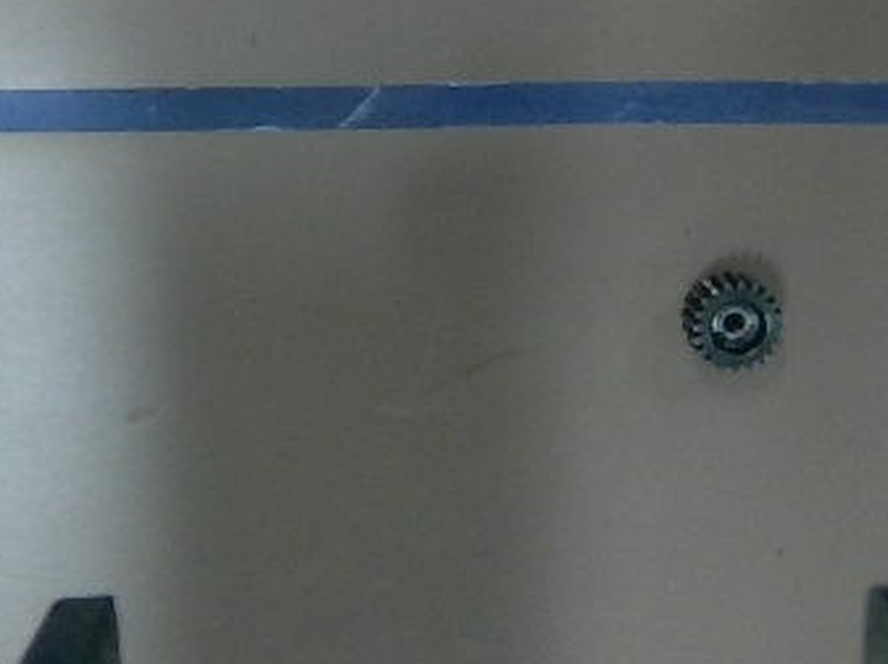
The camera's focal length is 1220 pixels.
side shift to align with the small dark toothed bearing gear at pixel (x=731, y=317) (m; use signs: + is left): -0.068
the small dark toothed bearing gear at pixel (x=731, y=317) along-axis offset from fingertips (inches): 5.2
